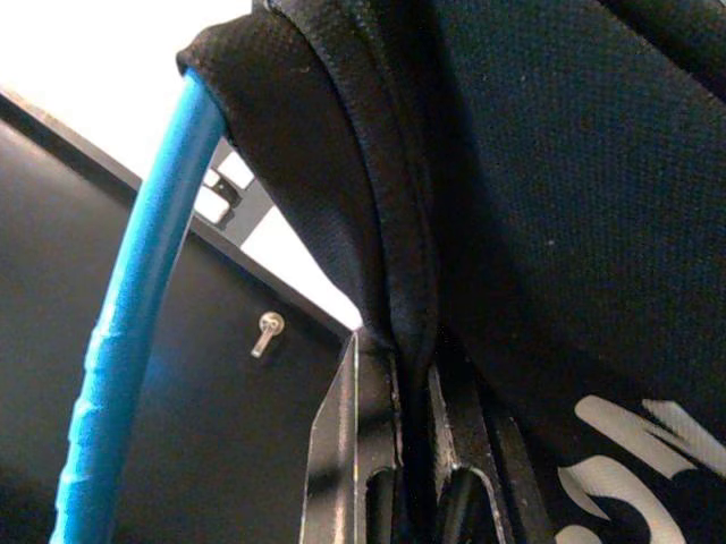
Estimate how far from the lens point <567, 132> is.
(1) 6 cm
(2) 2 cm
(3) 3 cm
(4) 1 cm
(1)
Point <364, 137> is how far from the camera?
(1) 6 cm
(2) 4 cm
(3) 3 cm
(1)
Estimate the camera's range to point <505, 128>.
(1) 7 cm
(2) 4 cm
(1)
